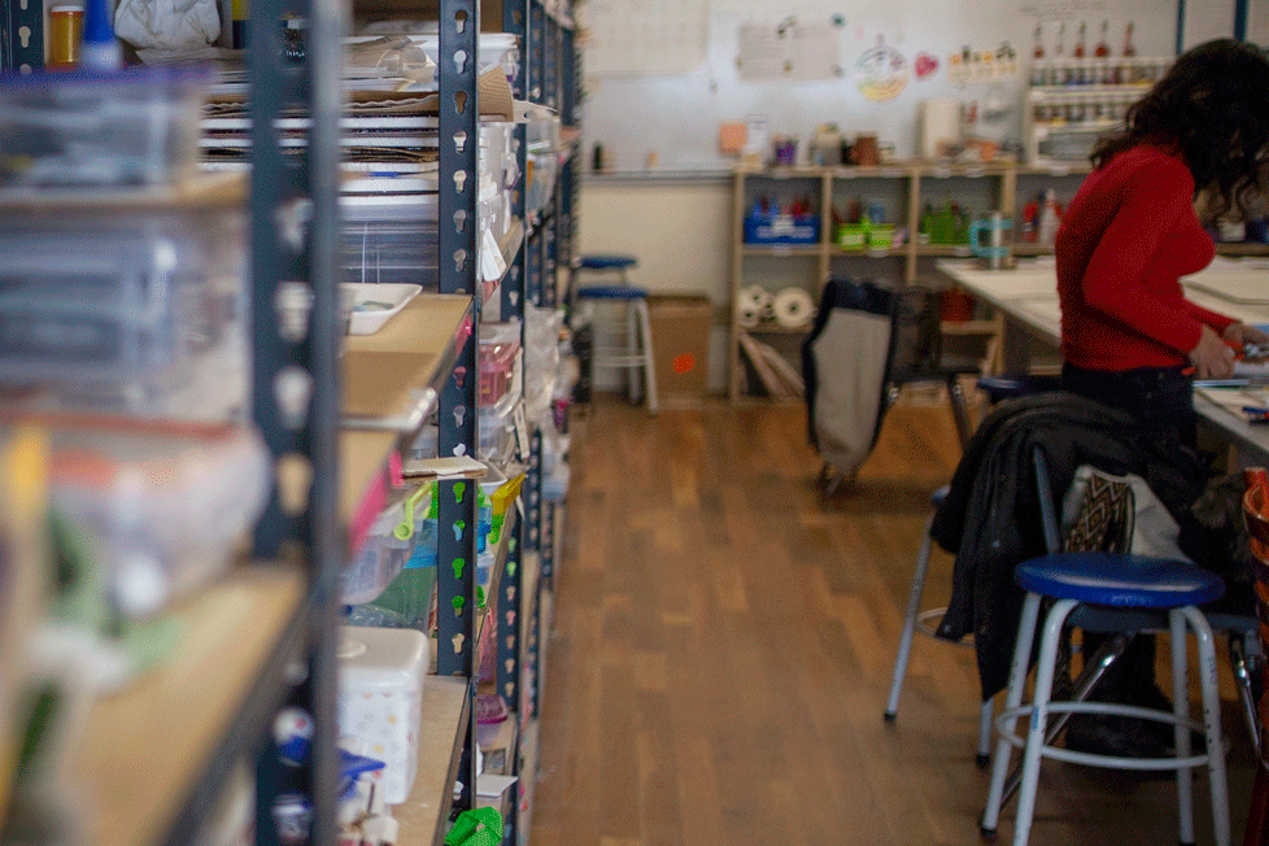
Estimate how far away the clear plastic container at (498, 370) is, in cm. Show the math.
Edges: (490, 343), (490, 406)
Real size ≈ 9.1 cm
Size in the image = 406 − 343 = 63 px
Focal length ≈ 1280 px
Distance from the camera = focal length × real size / size in the image = 1280 × 9.1 / 63 = 184.9 cm
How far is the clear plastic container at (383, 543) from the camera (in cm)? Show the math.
Edges: (425, 481), (353, 605)
Real size ≈ 15.6 cm
Size in the image = √((425 − 353)² + (605 − 481)²) = 143 px
Distance from the camera = focal length × real size / size in the image = 1280 × 15.6 / 143 = 139.6 cm
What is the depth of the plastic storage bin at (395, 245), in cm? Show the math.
Edges: (342, 239), (438, 239)
Real size ≈ 11.7 cm
Size in the image = 438 − 342 = 96 px
Distance from the camera = focal length × real size / size in the image = 1280 × 11.7 / 96 = 156.0 cm
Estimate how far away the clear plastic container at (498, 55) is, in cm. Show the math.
Edges: (511, 33), (511, 81)
Real size ≈ 6.6 cm
Size in the image = 81 − 33 = 48 px
Distance from the camera = focal length × real size / size in the image = 1280 × 6.6 / 48 = 176.0 cm
